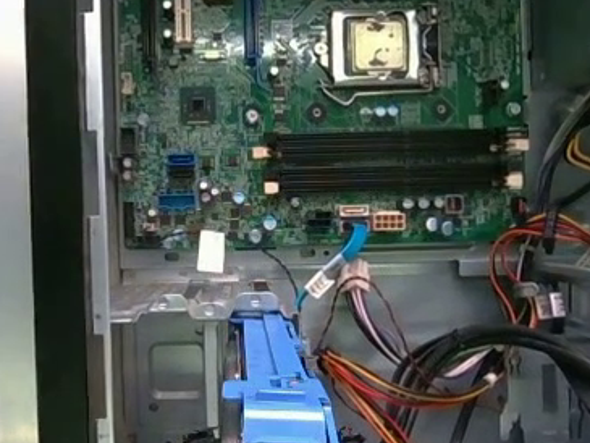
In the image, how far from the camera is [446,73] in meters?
0.404

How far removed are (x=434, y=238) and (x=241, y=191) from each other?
0.399ft

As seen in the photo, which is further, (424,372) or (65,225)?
(424,372)

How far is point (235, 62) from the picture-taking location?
0.392 meters

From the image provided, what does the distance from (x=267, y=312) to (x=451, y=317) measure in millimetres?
227

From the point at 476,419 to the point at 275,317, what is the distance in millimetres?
256

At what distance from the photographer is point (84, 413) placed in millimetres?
230

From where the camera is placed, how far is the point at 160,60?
15.29 inches

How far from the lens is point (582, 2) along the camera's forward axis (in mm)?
357

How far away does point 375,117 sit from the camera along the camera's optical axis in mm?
400

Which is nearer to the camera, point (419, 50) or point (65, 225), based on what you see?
point (65, 225)

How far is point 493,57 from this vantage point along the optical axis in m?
0.407

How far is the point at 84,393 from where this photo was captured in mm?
230

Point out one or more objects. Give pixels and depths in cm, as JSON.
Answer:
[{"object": "disk", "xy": [282, 442], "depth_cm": 12.0}]

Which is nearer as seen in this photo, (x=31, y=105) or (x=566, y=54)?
(x=31, y=105)

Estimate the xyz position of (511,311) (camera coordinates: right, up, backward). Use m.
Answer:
(0.126, -0.053, -0.391)

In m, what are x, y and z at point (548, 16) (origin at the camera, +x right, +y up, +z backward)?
(0.149, 0.121, -0.394)

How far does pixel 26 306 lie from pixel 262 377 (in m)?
0.297
